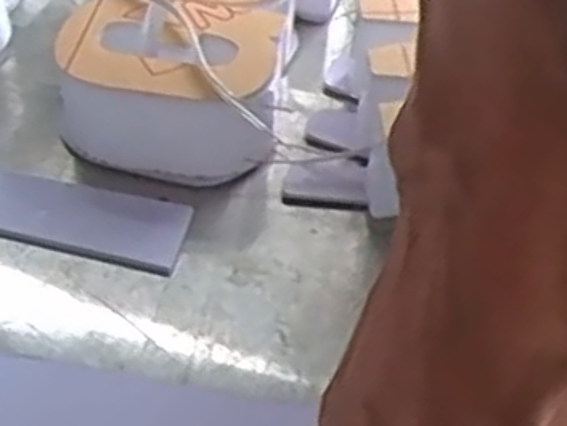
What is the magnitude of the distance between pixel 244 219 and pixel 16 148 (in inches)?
3.95

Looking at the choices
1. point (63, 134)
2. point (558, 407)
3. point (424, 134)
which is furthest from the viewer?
point (63, 134)

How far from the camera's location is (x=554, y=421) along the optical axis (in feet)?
0.714

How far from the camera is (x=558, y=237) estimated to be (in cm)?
22.8

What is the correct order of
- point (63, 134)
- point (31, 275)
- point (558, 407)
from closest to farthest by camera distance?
point (558, 407) → point (31, 275) → point (63, 134)

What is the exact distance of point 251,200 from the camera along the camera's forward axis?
1.328 feet

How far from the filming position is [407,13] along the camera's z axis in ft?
1.338

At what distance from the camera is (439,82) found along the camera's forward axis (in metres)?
0.255

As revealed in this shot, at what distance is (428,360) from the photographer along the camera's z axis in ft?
0.749

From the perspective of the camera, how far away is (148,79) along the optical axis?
0.380 meters

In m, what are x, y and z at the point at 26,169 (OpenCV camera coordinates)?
(-0.103, -0.017, 0.408)

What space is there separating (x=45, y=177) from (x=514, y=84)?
22.3 centimetres

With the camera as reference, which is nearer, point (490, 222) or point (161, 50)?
point (490, 222)

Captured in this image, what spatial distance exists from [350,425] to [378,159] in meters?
0.172

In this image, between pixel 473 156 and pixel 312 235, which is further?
pixel 312 235

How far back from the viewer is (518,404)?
219mm

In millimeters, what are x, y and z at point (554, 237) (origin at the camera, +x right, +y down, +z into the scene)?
(59, 5, 228)

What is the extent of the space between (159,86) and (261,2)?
0.210ft

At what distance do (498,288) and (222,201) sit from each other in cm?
19.0

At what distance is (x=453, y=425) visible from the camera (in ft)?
0.727

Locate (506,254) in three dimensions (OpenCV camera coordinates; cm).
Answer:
(4.8, 0.9, 22.8)

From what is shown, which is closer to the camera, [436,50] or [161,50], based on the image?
[436,50]

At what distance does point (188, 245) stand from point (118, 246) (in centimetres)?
2.6
